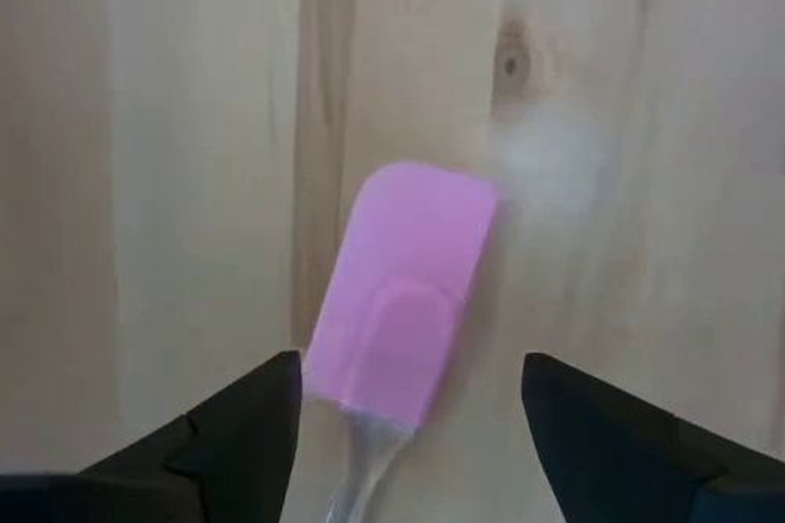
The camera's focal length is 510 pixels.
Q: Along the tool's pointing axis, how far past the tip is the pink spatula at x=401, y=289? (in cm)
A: Roughly 1.8 centimetres.
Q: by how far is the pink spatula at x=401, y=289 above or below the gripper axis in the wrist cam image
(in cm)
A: Up 1.3 centimetres.
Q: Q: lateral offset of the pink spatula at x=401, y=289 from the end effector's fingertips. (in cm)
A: Left 0.2 centimetres.
